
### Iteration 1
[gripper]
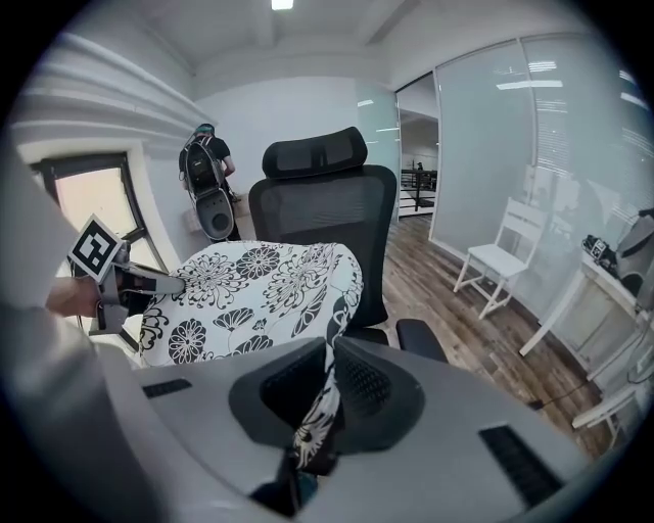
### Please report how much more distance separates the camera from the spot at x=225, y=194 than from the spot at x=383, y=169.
Around 68.4 cm

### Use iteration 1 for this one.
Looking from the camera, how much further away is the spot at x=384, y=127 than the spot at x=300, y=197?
Around 123.7 cm

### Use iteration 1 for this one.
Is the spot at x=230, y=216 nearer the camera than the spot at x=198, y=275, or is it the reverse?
The spot at x=198, y=275


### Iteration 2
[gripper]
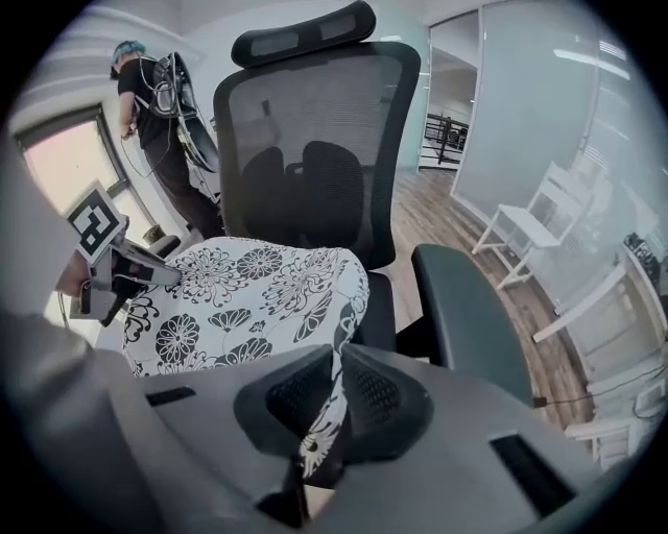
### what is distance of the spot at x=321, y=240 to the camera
Around 37.9 cm

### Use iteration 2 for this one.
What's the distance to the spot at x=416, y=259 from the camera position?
Around 16.6 cm

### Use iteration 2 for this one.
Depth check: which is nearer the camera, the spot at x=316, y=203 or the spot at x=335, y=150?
The spot at x=335, y=150

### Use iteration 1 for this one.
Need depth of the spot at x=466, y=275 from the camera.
Around 123.7 cm

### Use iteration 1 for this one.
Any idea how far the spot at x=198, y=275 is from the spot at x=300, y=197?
Around 37.3 cm

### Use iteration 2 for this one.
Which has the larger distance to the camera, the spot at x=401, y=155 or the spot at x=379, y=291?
The spot at x=401, y=155

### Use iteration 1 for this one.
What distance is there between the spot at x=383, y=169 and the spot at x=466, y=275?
Around 149.0 cm

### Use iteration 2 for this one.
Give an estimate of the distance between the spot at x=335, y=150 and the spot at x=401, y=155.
Around 225.7 cm

